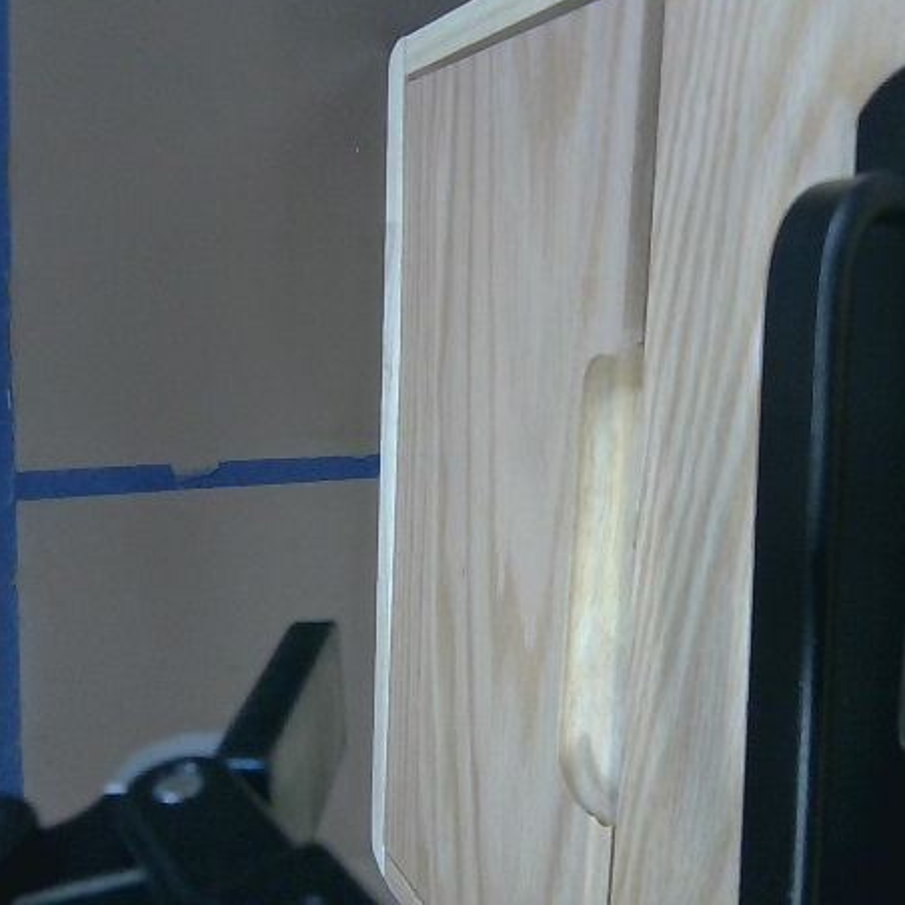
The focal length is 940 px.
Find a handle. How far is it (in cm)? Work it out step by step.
Location: (591, 715)
Opposite edges: (586, 810), (615, 355)
Size in the image = sqrt((615 - 586)^2 + (810 - 355)^2) = 456 px
Real size ≈ 12.7 cm
Distance from the camera = focal length * real size / size in the image = 940 * 12.7 / 456 = 26.2 cm
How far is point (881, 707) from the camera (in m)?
0.154
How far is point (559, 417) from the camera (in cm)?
26.7
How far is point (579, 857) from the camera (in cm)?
26.6
